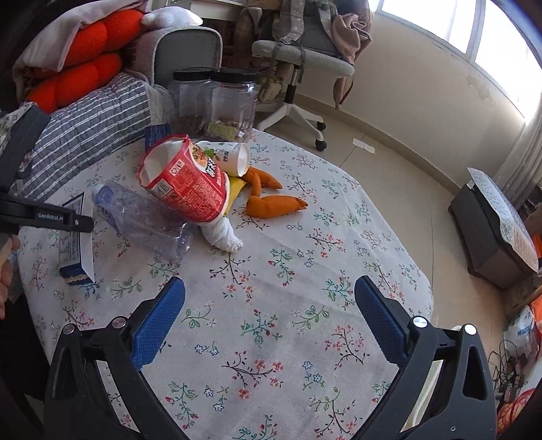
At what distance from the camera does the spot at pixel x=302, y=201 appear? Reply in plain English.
The spot at pixel x=302, y=201 lies at roughly 0.305 meters from the camera.

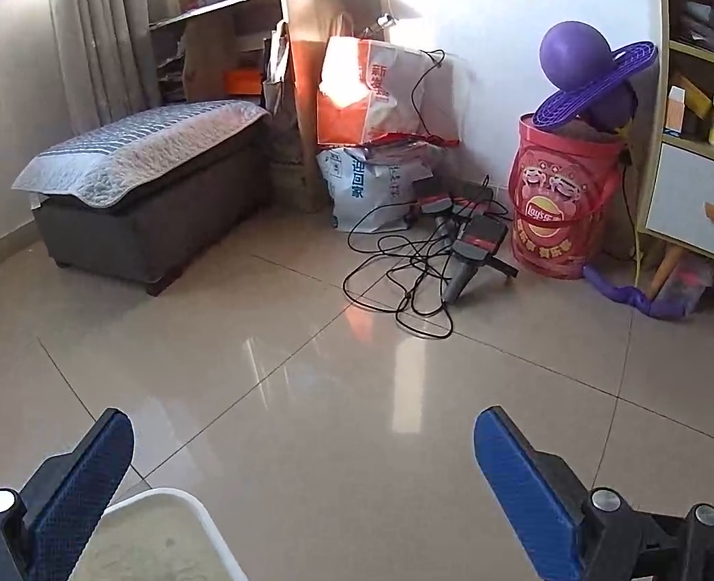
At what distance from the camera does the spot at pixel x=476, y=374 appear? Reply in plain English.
The spot at pixel x=476, y=374 lies at roughly 0.709 meters from the camera.

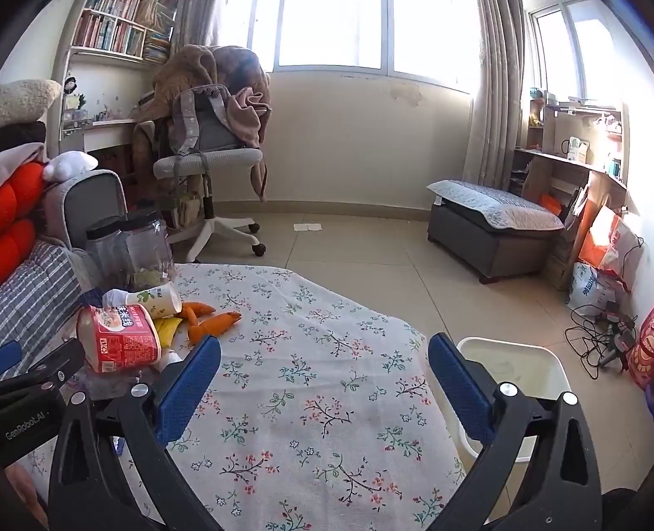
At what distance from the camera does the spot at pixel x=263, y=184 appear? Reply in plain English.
The spot at pixel x=263, y=184 lies at roughly 1.111 meters from the camera.

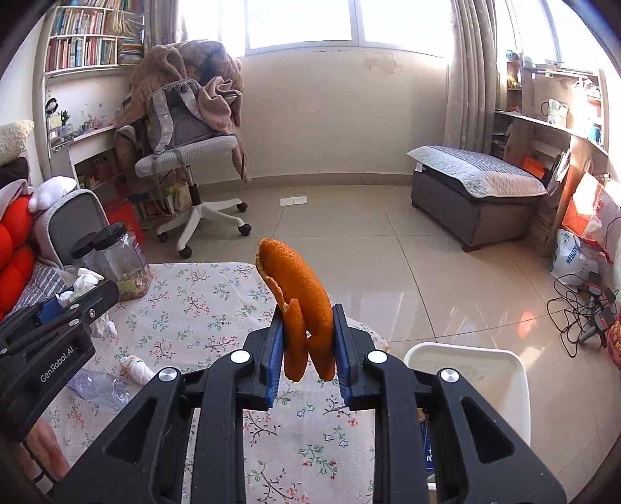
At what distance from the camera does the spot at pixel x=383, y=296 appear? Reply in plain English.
The spot at pixel x=383, y=296 lies at roughly 0.761 meters from the camera.

